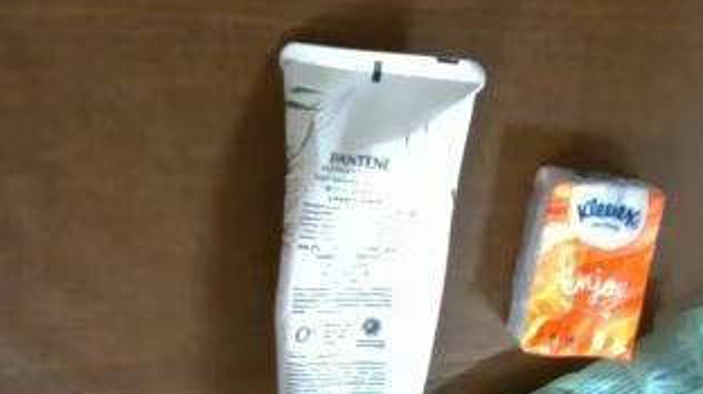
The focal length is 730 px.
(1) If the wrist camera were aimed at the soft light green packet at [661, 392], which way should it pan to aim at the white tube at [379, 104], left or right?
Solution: Left
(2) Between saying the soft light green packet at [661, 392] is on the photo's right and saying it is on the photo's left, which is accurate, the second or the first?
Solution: The first
